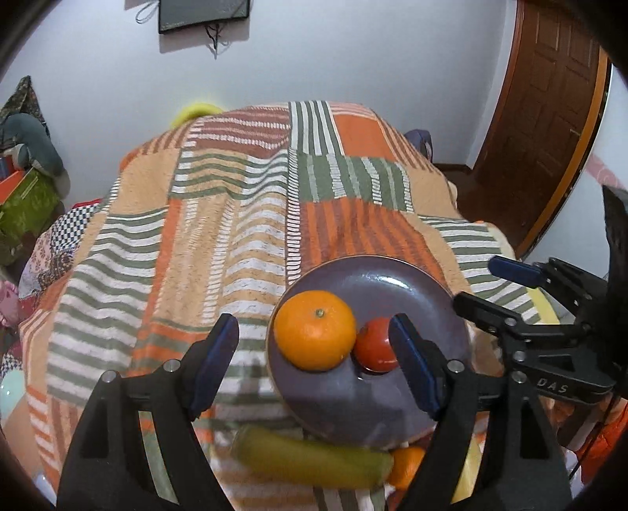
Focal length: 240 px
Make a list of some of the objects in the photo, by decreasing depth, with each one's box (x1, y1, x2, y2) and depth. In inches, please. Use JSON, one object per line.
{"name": "patchwork bedspread", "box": [20, 101, 539, 511], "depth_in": 11.5}
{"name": "dark gray plate", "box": [267, 256, 470, 449], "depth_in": 6.9}
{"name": "red tomato", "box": [353, 317, 398, 373], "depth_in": 6.8}
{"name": "orange fruit", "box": [273, 290, 356, 371], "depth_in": 6.7}

